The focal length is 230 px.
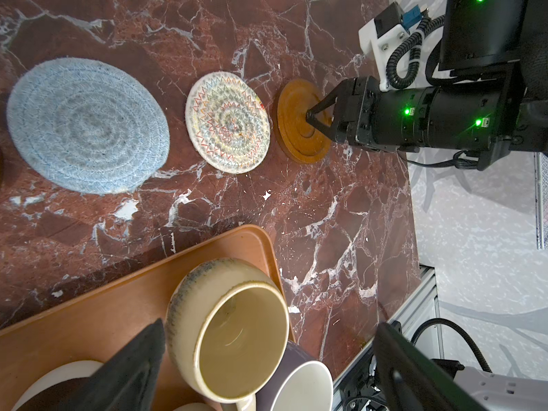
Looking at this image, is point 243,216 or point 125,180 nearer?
point 125,180

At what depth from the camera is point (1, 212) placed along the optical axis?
0.162 meters

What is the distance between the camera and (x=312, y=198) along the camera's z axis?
35.3 centimetres

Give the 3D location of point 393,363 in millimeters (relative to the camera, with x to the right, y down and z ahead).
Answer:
(42, 51, 82)

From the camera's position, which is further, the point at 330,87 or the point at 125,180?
the point at 330,87

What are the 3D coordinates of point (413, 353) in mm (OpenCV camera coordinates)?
(45, 44, 75)

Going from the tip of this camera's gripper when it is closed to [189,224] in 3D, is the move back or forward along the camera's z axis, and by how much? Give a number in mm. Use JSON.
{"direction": "forward", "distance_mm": 149}

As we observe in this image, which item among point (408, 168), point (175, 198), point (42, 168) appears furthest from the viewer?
point (408, 168)

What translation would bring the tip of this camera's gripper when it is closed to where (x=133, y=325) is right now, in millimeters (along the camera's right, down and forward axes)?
(-126, 53, 115)

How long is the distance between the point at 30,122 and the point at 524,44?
36.4 centimetres

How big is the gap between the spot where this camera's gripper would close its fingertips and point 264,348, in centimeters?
13.5

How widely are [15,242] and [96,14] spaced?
0.609 feet

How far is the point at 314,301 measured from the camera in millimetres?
356

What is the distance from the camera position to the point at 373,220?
1.491 ft

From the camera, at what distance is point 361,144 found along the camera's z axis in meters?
0.273

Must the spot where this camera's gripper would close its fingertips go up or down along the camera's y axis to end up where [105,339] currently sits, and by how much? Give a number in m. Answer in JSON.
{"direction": "down", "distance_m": 0.058}

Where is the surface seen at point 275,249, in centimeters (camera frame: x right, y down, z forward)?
(0.2, 5.5, 31.2)

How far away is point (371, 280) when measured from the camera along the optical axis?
0.451 meters

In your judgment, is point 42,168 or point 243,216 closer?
point 42,168

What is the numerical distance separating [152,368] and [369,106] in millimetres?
283

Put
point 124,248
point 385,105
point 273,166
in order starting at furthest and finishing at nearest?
point 273,166, point 385,105, point 124,248

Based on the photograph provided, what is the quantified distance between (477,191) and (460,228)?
0.294ft

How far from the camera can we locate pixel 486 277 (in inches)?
21.56

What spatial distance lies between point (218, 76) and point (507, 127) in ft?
0.896

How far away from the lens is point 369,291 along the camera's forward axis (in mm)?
447

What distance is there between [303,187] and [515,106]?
8.67 inches

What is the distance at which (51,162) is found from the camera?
0.173 meters
